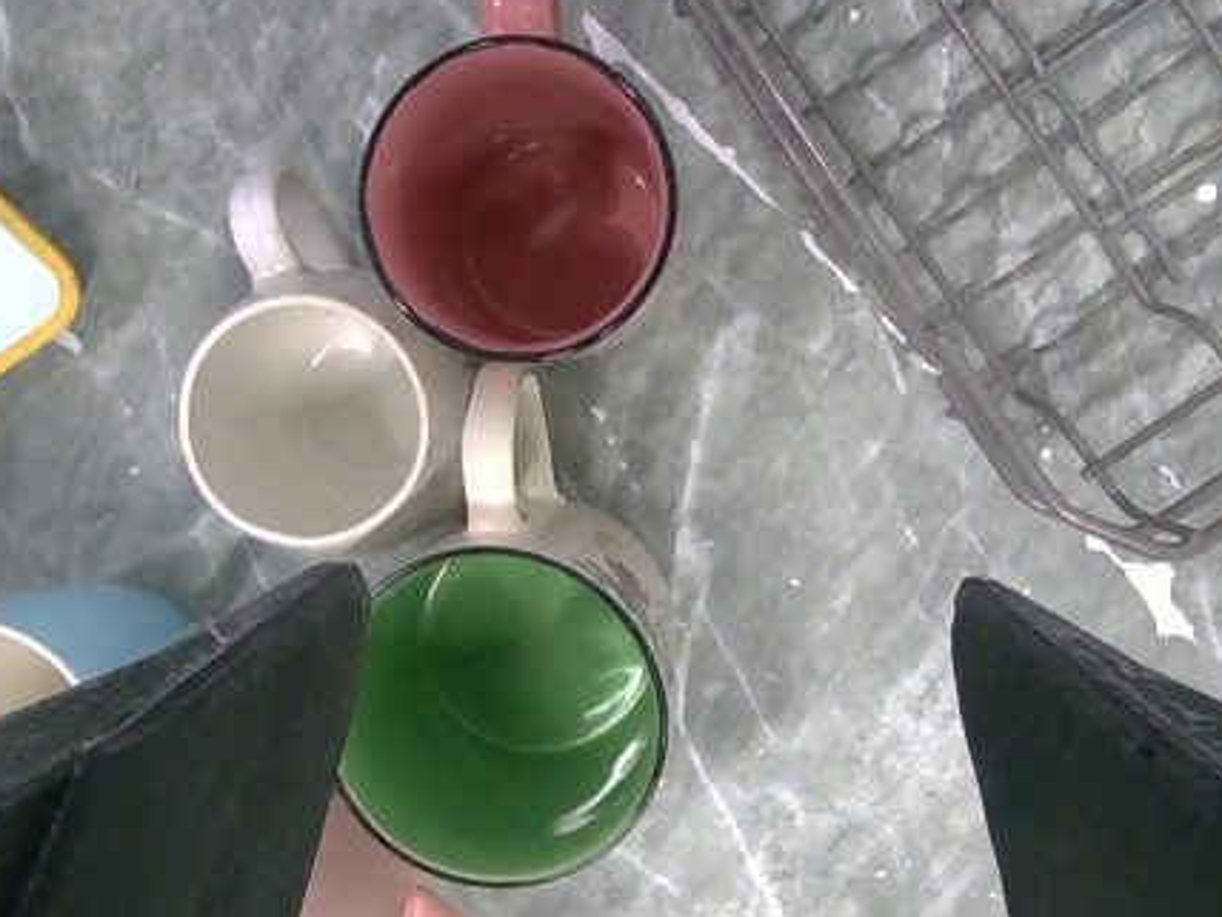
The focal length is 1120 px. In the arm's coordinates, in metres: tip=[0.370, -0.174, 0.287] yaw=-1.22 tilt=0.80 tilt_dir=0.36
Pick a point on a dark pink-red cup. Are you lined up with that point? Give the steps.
Dark pink-red cup: pixel (518, 169)
Going straight down, the gripper lands at: (689, 448)
Offset right in the image ≈ -0.063 m
Offset up in the image ≈ 0.103 m
Image right, in the arm's axes = (cos(yaw), sin(yaw)) = (cos(-1.22), sin(-1.22)) = (0.344, -0.939)
Image up, in the arm's axes = (-sin(yaw), cos(yaw)) = (0.939, 0.344)
Move = offset right · image right + offset up · image up = -0.063 · (0.344, -0.939) + 0.103 · (0.939, 0.344) = (0.075, 0.095) m
New position = tip + move = (0.370, -0.174) + (0.075, 0.095) = (0.445, -0.079) m
Distance to move = √(0.075² + 0.095²) = 0.121 m
Lined up (within 0.02 m)? 0.121 ≥ 0.02, so no
